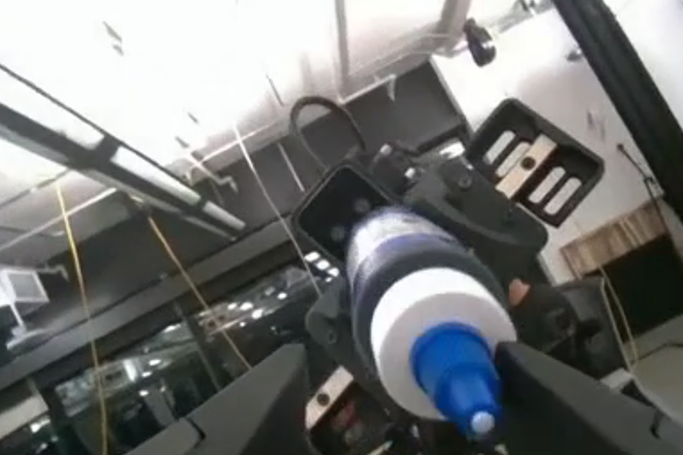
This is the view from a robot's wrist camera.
**Question:** The gripper tips — how far from the cap near 459,375 (centimetres)? Use a full sentence.
**Answer:** The gap from the gripper tips to the cap near 459,375 is around 1.6 centimetres.

